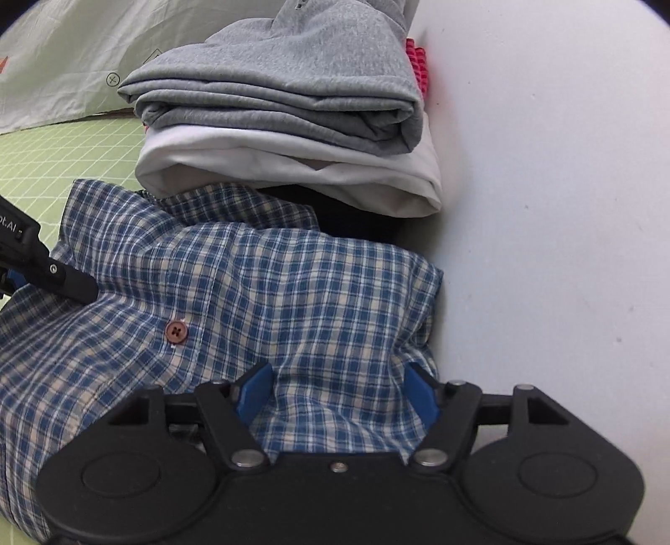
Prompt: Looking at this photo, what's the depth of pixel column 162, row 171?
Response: 6.9 inches.

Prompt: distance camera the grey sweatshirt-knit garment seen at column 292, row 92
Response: 6.2 inches.

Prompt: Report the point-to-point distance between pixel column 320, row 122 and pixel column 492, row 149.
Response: 4.2 inches.

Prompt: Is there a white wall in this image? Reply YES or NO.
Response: YES.

